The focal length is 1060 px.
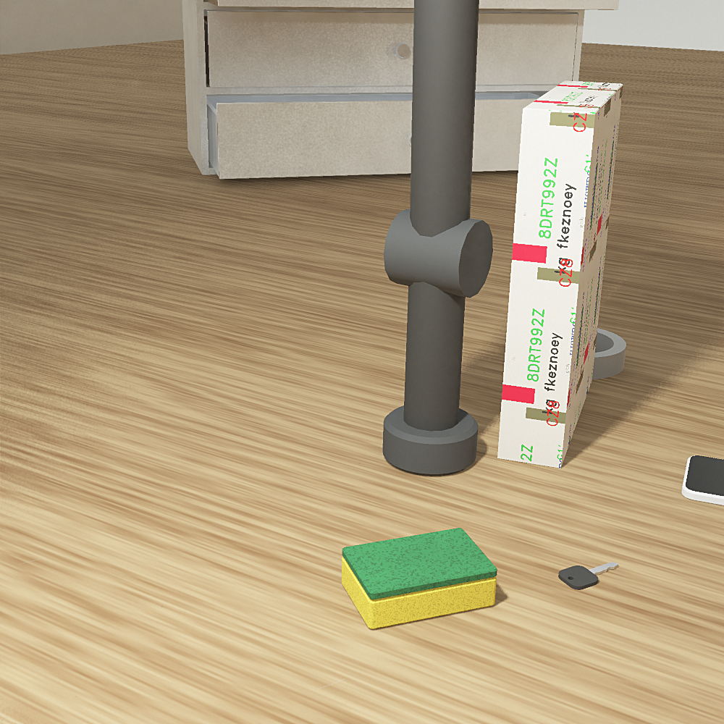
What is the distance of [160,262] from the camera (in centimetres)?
144.6

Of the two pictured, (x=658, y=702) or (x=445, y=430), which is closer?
(x=658, y=702)

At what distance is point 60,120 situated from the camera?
8.577 ft

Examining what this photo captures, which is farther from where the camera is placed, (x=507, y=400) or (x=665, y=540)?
(x=507, y=400)

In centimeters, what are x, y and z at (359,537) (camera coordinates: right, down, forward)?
(-0.2, 12.9, 77.5)

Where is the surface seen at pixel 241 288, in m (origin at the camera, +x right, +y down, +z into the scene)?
(-0.153, -0.093, 1.341)

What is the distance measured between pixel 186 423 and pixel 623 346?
459mm

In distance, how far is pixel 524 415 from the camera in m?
0.879

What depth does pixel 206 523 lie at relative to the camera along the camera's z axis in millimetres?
789

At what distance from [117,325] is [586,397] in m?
0.530

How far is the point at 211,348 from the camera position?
1136 mm

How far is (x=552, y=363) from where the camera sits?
2.806ft

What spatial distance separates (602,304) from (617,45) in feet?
14.045

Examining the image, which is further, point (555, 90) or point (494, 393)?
point (494, 393)

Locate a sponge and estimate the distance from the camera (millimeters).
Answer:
(418, 577), 674 millimeters

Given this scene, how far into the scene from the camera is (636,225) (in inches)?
66.92

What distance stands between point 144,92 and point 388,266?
99.75 inches

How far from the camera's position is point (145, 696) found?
606mm
